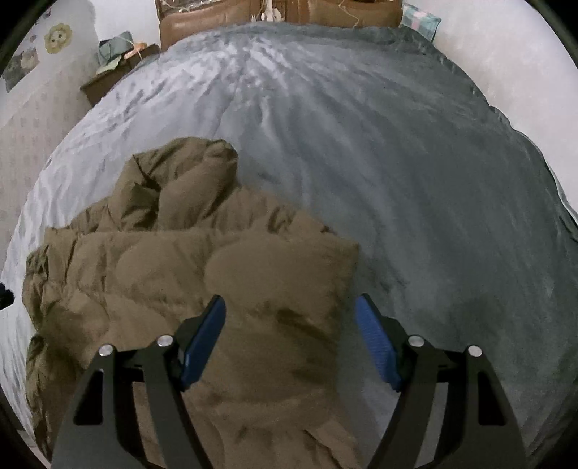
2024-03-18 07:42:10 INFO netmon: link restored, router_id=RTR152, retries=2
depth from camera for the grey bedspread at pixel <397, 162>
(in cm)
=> 32.7 cm
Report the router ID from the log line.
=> RTR152
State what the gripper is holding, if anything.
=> The gripper isn't holding anything.
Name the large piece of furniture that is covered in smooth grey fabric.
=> A bed
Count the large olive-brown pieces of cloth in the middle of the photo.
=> There is one large olive-brown piece of cloth.
